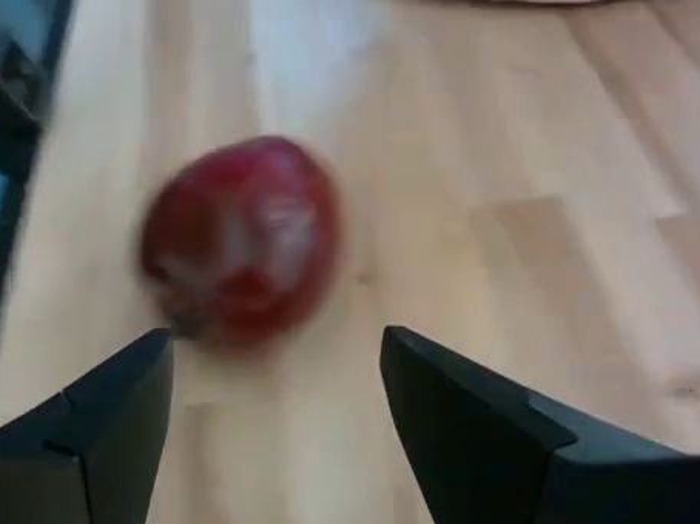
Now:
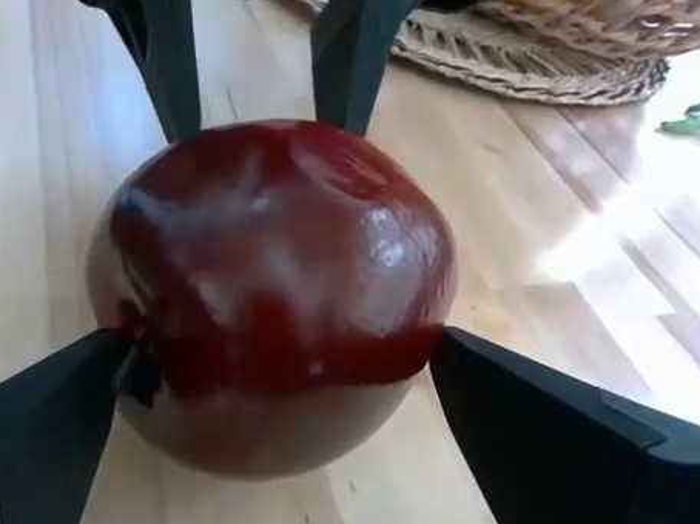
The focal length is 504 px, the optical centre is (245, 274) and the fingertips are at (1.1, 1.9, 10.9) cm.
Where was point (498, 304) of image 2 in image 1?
[465, 222]
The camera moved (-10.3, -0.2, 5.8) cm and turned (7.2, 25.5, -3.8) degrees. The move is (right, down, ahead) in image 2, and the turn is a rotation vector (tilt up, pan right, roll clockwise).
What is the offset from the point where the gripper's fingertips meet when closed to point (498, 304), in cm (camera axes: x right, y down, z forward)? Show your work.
Same point in image 1: (465, 222)
Lens distortion: small
Corrected for the turn = (465, 222) rotated by (-7.2, -25.5, 3.8) degrees = (228, 294)
Disparity in x = 228 − 498 = -270 px
Pixels from centre = 228 − 245 = -17 px
Depth = (focal length × move right − pixels from centre × move ahead) ÷ disparity = (504 × (-10.3) − (-17) × 5.8) ÷ (-270) = (-5191.2 − (-98.6)) ÷ (-270) = -5092.6 ÷ (-270) = 18.9 cm
Right of the camera = (x − centre x) × depth ÷ focal length = (498 − 245) × 18.9 ÷ 504 = 9.5 cm
Down from the camera = (y − centre y) × depth ÷ focal length = (304 − 274) × 18.9 ÷ 504 = 1.1 cm
From the fingertips = (right, down, depth) − fingertips = (9.5, 1.1, 18.9) − (1.1, 1.9, 10.9) = (8.4, -0.8, 8.0) cm
Between the fingers? no
